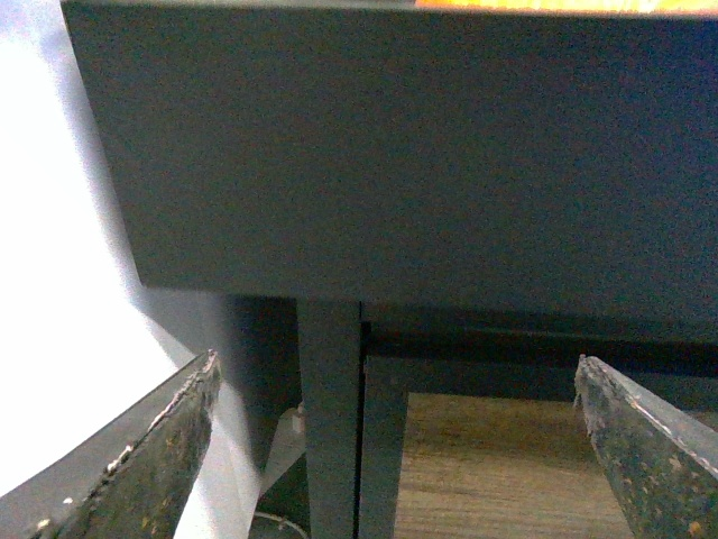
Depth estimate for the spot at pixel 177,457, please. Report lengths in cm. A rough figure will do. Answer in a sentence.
The distance from the camera to the spot at pixel 177,457 is 8 cm.
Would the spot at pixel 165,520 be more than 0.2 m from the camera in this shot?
No.
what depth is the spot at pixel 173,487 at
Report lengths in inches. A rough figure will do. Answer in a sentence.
From the lens, the spot at pixel 173,487 is about 3 in away.
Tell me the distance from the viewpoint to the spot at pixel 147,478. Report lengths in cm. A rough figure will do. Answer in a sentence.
The spot at pixel 147,478 is at a depth of 7 cm.
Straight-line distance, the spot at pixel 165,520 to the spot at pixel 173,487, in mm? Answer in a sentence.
The distance separating the spot at pixel 165,520 and the spot at pixel 173,487 is roughly 5 mm.
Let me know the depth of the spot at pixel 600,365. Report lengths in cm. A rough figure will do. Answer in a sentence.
The depth of the spot at pixel 600,365 is 9 cm.
